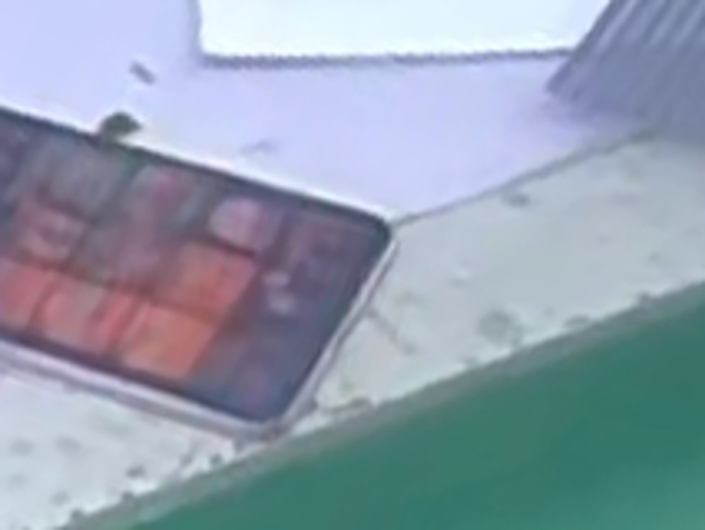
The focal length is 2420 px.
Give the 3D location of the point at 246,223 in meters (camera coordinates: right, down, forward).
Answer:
(-0.026, -0.010, 0.597)

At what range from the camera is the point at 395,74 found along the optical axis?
2.047 feet

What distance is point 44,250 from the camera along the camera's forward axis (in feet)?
1.936

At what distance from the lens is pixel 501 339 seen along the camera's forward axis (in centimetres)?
57.3

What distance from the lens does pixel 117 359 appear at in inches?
22.25

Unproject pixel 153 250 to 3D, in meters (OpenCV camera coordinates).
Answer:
(-0.048, -0.004, 0.591)

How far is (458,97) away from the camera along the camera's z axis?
0.621 meters

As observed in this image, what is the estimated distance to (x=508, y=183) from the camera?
2.000 feet

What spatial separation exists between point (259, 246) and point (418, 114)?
5.6 centimetres

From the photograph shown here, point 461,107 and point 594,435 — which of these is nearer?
point 594,435

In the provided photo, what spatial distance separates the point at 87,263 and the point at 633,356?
0.430ft

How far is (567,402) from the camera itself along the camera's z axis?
0.565m

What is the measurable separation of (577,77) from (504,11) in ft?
0.353

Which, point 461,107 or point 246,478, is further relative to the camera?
point 461,107

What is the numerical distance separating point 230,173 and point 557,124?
8.3cm

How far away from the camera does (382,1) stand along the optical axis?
71.1cm

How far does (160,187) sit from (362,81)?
61 millimetres

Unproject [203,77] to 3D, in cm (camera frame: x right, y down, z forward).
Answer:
(-3.8, -4.9, 62.9)

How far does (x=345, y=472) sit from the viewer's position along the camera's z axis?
0.547 metres
